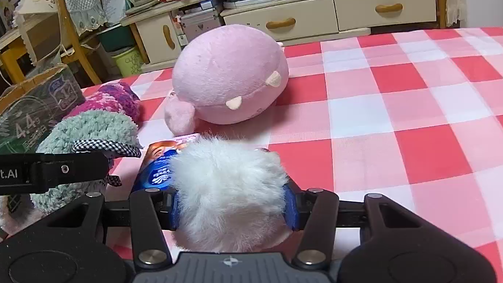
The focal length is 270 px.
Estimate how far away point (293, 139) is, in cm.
23.0
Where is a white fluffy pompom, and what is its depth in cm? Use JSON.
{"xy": [228, 185], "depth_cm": 10.8}
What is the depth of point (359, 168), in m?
0.183
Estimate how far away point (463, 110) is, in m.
0.184
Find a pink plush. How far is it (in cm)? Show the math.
Pixel: (230, 72)
Endpoints: (173, 87), (286, 61)
Size in the image = √((286 - 173)² + (87 - 61)²) = 116 px
Real size ≈ 10.5 cm
Depth = focal length × real size / size in the image = 270 × 10.5 / 116 = 24.4 cm
